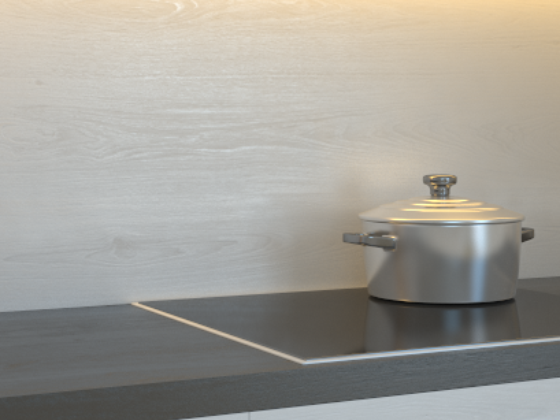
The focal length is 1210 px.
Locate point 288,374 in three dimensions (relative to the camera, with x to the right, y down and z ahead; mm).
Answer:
(9, 179, 1365)

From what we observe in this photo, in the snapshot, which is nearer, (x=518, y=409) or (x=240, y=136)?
(x=518, y=409)

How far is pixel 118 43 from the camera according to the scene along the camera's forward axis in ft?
6.14

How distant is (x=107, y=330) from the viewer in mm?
1641

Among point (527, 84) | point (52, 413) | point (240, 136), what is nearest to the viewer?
point (52, 413)

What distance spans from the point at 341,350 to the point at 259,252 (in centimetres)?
56

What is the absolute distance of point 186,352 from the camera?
148cm

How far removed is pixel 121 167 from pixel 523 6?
837mm

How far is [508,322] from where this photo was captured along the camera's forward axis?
1.69 metres

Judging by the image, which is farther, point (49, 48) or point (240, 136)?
point (240, 136)

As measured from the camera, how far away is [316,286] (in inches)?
80.9

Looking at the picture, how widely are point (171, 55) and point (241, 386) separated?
730mm

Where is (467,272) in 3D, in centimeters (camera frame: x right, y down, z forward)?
(28, 9, 185)

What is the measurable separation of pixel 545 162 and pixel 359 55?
1.45ft

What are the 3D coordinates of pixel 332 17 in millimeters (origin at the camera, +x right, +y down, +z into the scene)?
(89, -328, 2040)

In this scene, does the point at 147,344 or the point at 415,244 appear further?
the point at 415,244

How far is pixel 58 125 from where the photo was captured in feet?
6.02

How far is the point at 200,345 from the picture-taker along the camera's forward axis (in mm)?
1525

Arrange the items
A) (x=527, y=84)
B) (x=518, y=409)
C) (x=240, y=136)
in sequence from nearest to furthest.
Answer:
(x=518, y=409), (x=240, y=136), (x=527, y=84)

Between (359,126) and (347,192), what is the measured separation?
114mm

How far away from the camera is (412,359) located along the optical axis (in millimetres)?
1440

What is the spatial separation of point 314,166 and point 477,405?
0.66 m

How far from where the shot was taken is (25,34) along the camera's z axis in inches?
70.9
